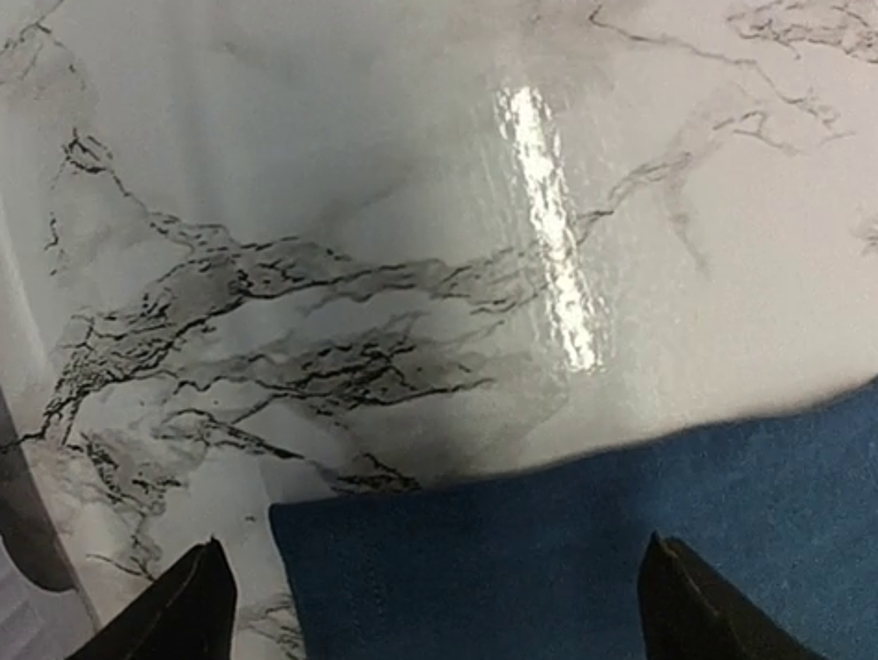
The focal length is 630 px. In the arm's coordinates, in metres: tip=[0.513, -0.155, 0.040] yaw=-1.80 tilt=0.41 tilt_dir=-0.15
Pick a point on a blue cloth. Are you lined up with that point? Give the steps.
Blue cloth: at (856, 516)
Spot straight below the gripper: (442, 502)
Offset right in the image ≈ 0.104 m
Offset up in the image ≈ -0.013 m
Image right, in the arm's axes = (cos(yaw), sin(yaw)) = (cos(-1.80), sin(-1.80)) = (-0.227, -0.974)
Image up, in the arm's axes = (-sin(yaw), cos(yaw)) = (0.974, -0.227)
Move = offset right * image right + offset up * image up = 0.104 * (-0.227, -0.974) + (-0.013) * (0.974, -0.227) = (-0.036, -0.098) m
New position = tip + move = (0.513, -0.155) + (-0.036, -0.098) = (0.477, -0.253) m
Length of the move = sqrt((-0.036)^2 + (-0.098)^2) = 0.104 m
Lined up (within 0.02 m)? 0.104 >= 0.02, so no
